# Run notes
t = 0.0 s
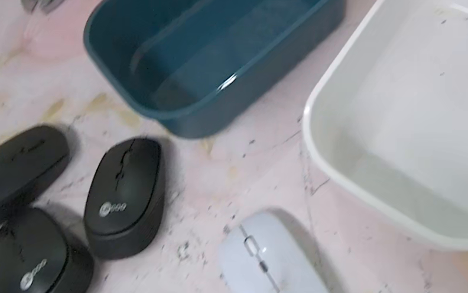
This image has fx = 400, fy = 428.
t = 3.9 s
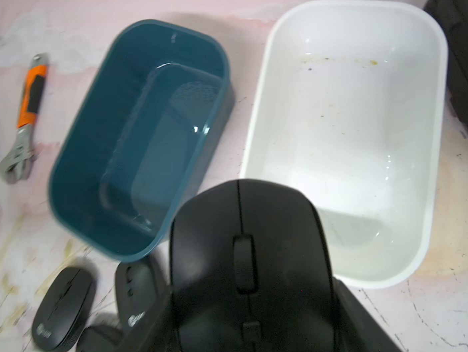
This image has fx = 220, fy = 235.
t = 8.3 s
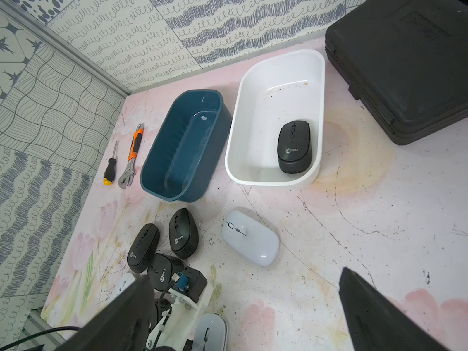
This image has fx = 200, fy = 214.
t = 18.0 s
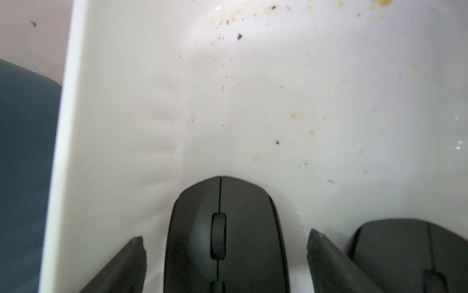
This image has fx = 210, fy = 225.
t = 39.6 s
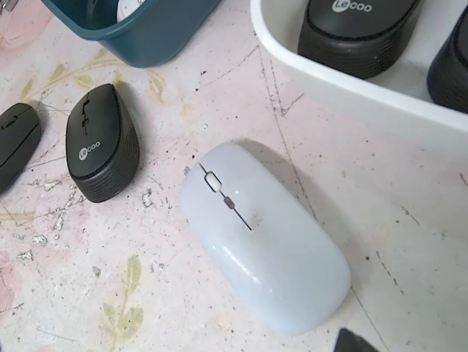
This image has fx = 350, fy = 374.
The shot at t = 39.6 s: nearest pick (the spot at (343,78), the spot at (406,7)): the spot at (343,78)
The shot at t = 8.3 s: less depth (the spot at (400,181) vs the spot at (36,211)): the spot at (400,181)
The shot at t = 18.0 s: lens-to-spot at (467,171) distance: 95 millimeters
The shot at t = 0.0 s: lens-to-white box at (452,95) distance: 323 millimeters
